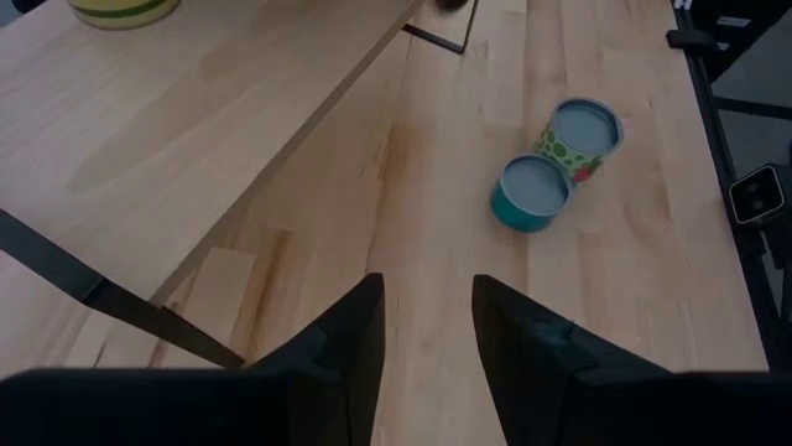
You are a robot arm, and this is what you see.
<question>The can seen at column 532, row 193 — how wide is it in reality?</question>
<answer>approx. 5.8 centimeters</answer>
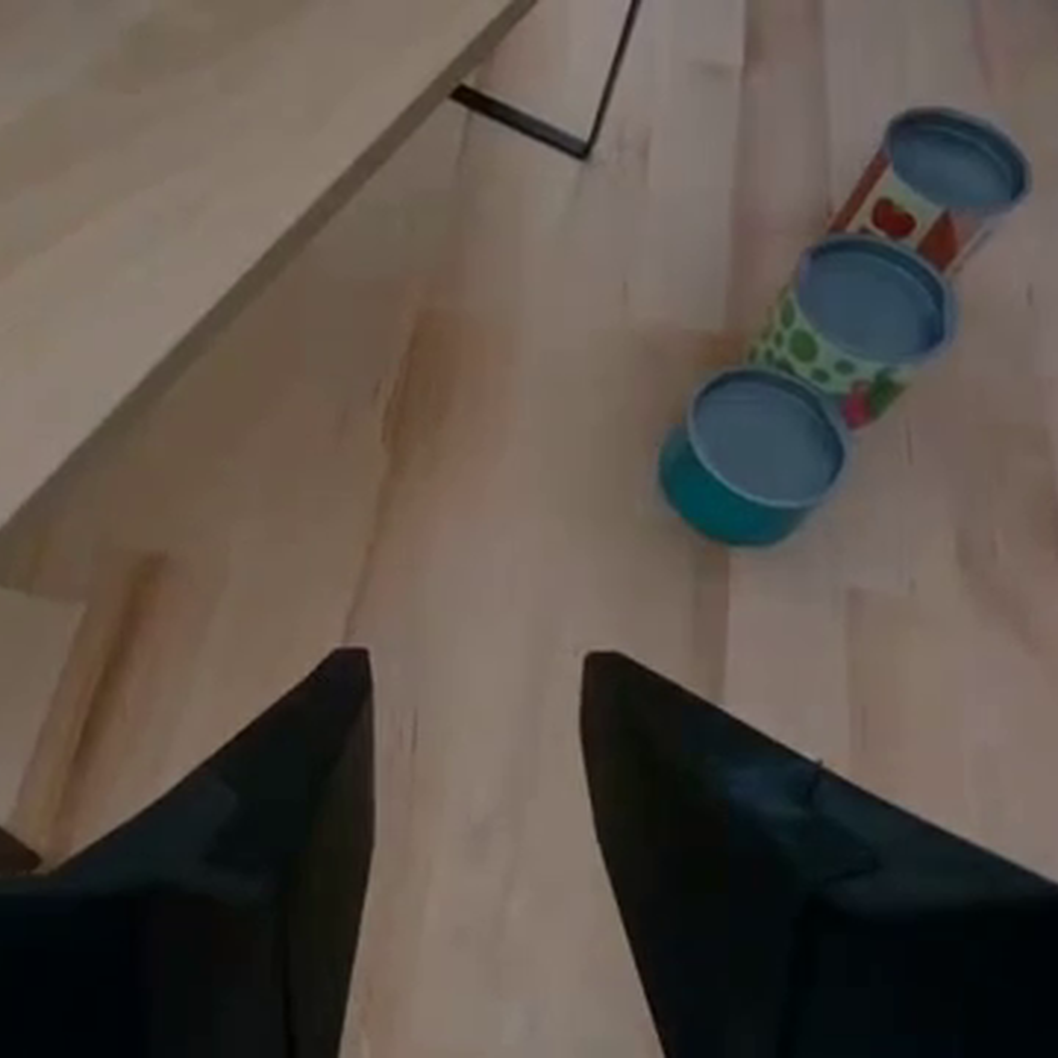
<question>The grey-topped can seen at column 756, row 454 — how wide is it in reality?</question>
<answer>approx. 5.9 centimeters</answer>
